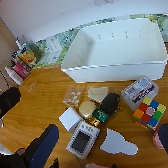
camera to the spot at (164,135) distance pls
The distance between the lens and the spot at (164,135) is 0.079 meters.
closest to cam between the spot at (106,119) and the spot at (88,79)?
Between the spot at (106,119) and the spot at (88,79), the one closer to the camera is the spot at (106,119).
How far into the scene is the spot at (110,157), counting from the camera?
From the lens, the spot at (110,157) is about 0.241 meters away.
